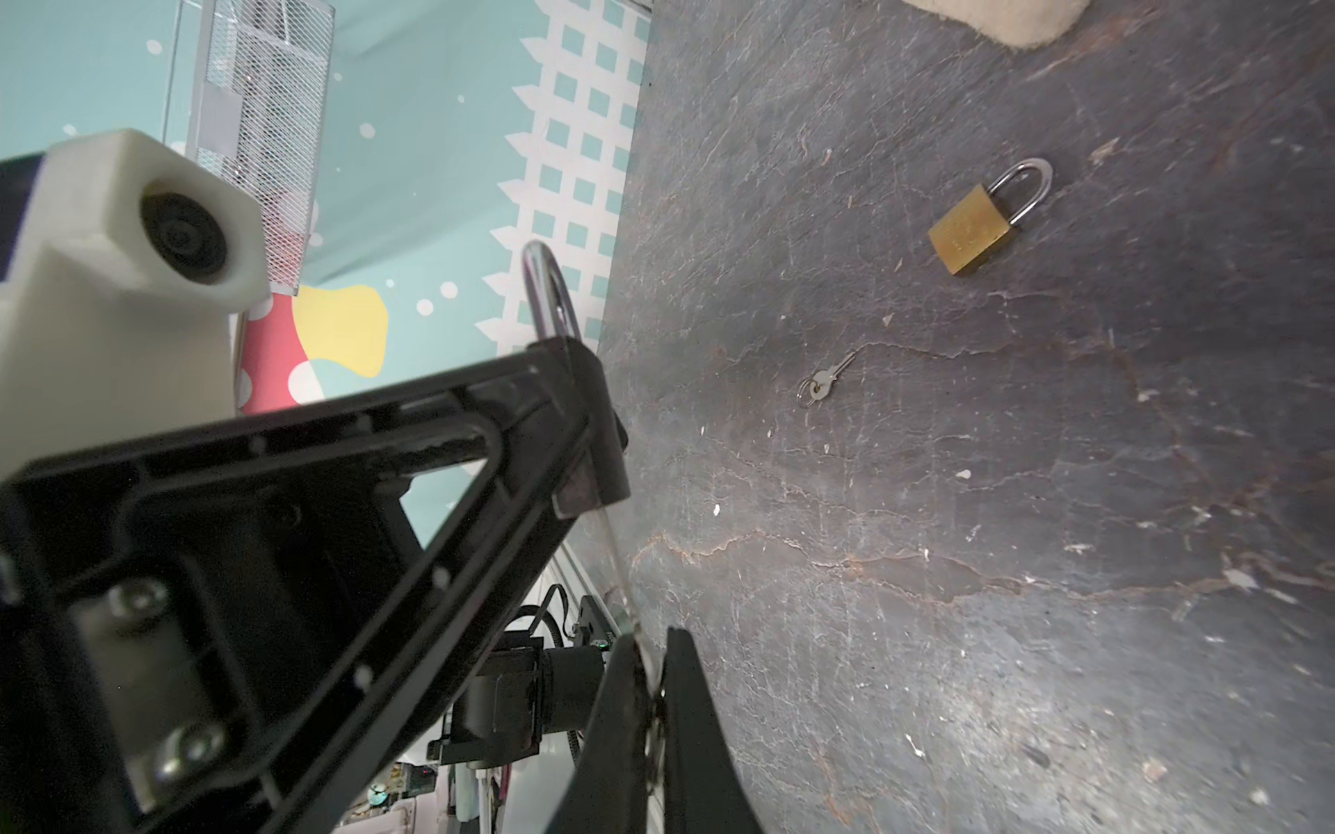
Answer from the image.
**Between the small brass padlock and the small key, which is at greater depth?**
small key

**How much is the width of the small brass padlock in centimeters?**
2.2

